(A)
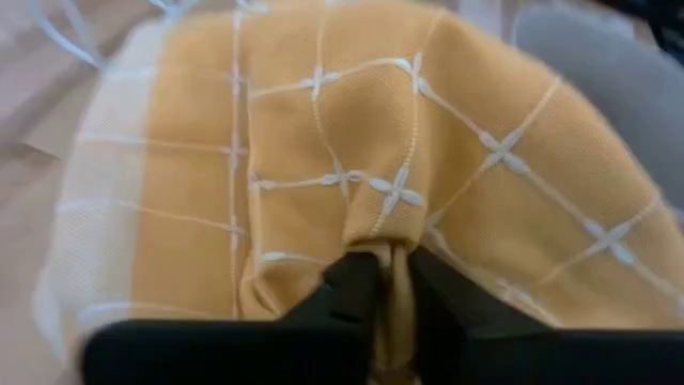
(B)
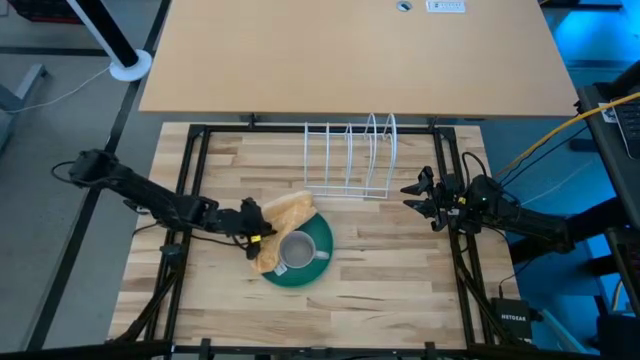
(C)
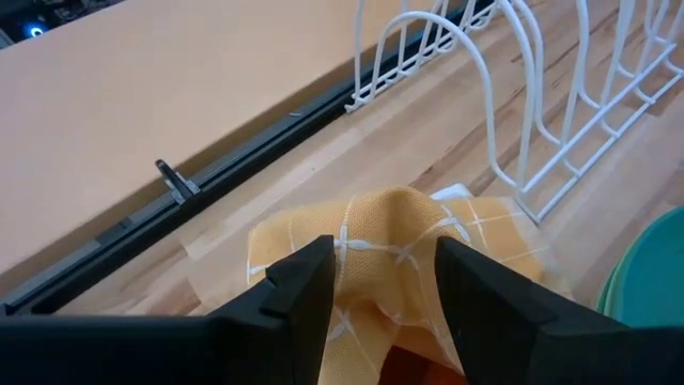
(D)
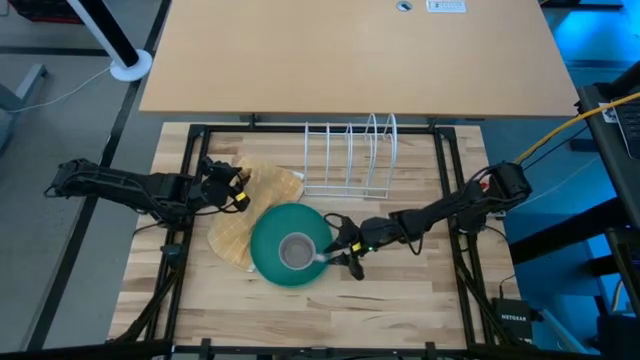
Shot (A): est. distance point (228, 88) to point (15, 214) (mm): 134
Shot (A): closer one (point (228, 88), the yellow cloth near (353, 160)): yellow cloth near (353, 160)
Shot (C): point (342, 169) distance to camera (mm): 380
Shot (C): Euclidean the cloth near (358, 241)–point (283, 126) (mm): 323
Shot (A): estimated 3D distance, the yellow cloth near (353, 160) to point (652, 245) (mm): 91
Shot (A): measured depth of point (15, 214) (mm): 174
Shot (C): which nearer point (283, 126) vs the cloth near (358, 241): cloth near (358, 241)
